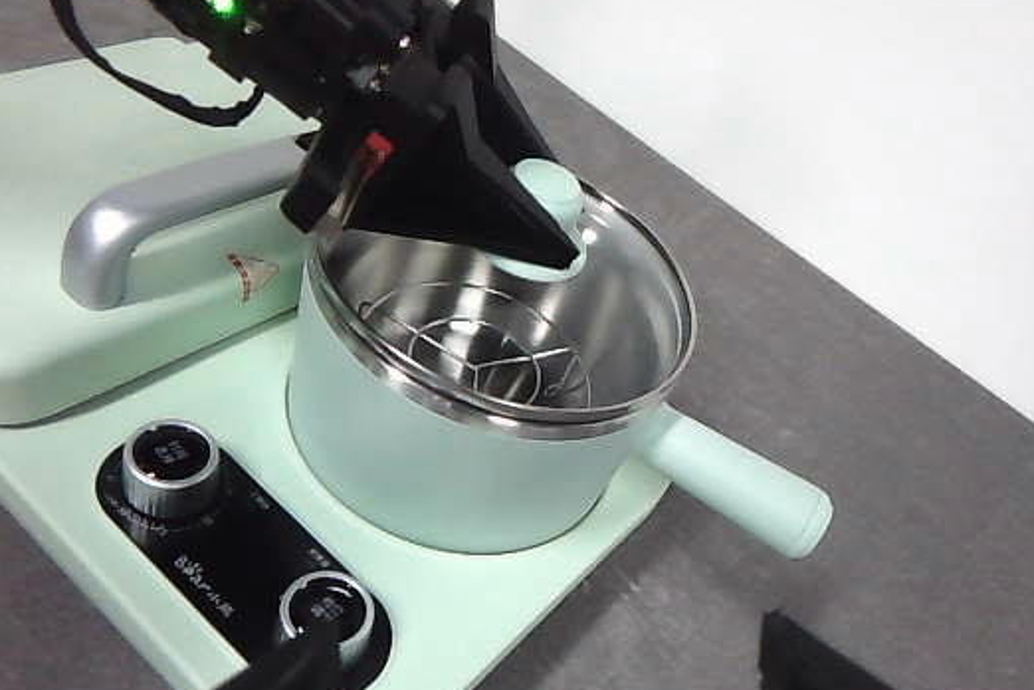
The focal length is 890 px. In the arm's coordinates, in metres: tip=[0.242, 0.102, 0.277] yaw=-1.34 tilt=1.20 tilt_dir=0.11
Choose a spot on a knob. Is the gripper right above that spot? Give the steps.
Knob: pixel (551, 201)
Spot straight below the gripper: below the picture
Error right in the picture ≈ 0.015 m
Error up in the picture ≈ 0.217 m
Picture right, in the arm's axes = (cos(yaw), sin(yaw)) = (cos(-1.34), sin(-1.34)) = (0.229, -0.973)
Picture up, in the arm's axes = (-sin(yaw), cos(yaw)) = (0.973, 0.229)
Move = error right * picture right + error up * picture up = 0.015 * (0.229, -0.973) + 0.217 * (0.973, 0.229) = (0.215, 0.035) m
Target = tip + move = (0.242, 0.102) + (0.215, 0.035) = (0.457, 0.137) m
Distance to move = sqrt(0.215^2 + 0.035^2) = 0.218 m
Lined up (within 0.02 m)? 0.218 >= 0.02, so no
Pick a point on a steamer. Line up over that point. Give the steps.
Steamer: pixel (474, 423)
Spot straight below the gripper: below the picture
Error right in the picture ≈ 0.005 m
Error up in the picture ≈ 0.156 m
Picture right, in the arm's axes = (cos(yaw), sin(yaw)) = (cos(-1.34), sin(-1.34)) = (0.229, -0.973)
Picture up, in the arm's axes = (-sin(yaw), cos(yaw)) = (0.973, 0.229)
Move = error right * picture right + error up * picture up = 0.005 * (0.229, -0.973) + 0.156 * (0.973, 0.229) = (0.153, 0.031) m
Target = tip + move = (0.242, 0.102) + (0.153, 0.031) = (0.395, 0.133) m
Distance to move = sqrt(0.153^2 + 0.031^2) = 0.156 m
Lined up before the move (within 0.02 m)? 0.156 >= 0.02, so no
